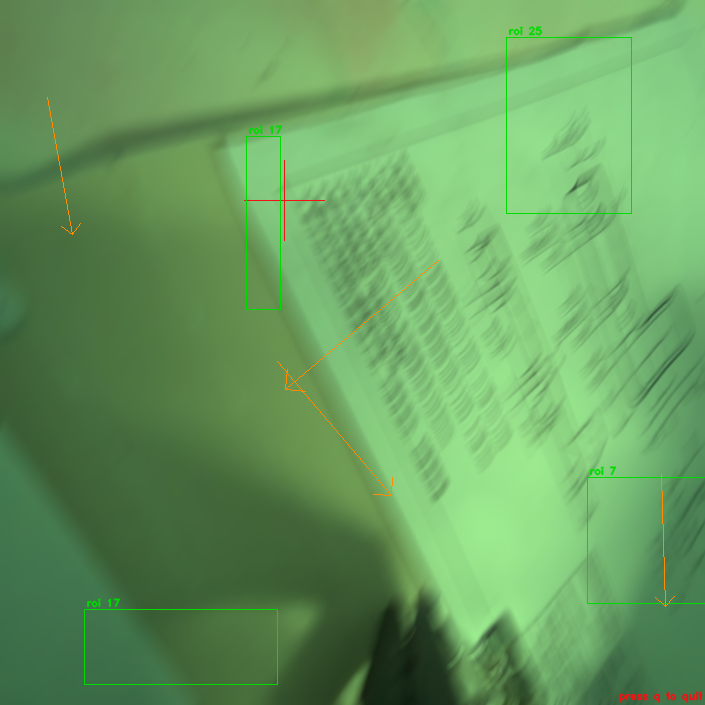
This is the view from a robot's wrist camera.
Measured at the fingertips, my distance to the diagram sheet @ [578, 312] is 10 centimeters.
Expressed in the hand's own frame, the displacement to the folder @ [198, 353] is 4 centimeters left, 5 centimeters up and 1 centimeter forward.
